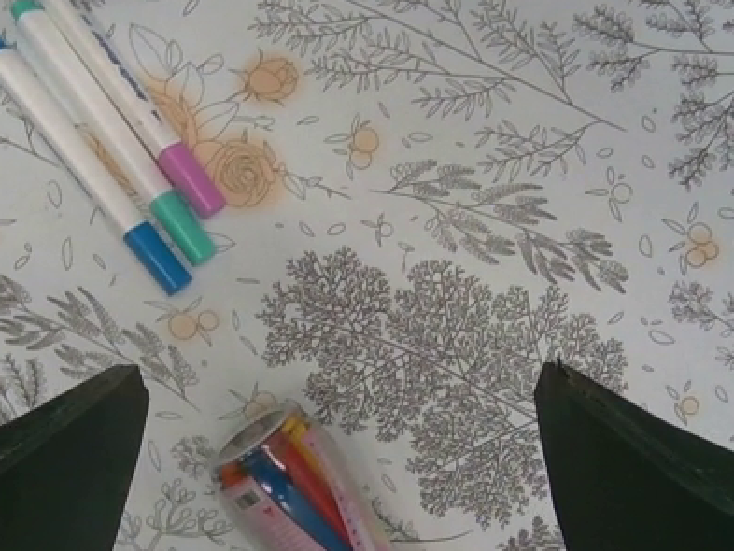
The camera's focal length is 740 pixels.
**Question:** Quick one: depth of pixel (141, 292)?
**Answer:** 29.9 centimeters

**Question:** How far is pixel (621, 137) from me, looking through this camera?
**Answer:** 29.9 centimeters

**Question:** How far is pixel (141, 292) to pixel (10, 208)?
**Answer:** 6.3 centimeters

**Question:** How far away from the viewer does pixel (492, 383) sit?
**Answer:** 30.7 centimeters

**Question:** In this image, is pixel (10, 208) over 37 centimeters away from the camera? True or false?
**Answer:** false

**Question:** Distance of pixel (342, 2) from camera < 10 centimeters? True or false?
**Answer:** false

